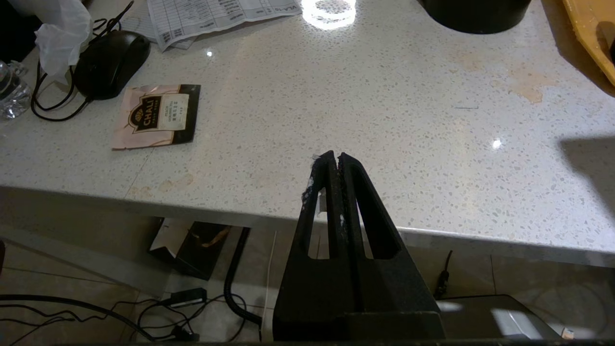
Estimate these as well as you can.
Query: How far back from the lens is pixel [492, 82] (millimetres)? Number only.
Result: 366
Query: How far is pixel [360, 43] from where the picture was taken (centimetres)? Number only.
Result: 41.9
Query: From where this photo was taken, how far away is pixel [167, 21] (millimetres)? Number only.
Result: 465
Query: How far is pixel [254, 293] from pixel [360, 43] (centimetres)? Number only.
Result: 93.7
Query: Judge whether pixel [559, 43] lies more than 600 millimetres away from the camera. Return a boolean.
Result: false
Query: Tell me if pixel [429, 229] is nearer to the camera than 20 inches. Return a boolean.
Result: true
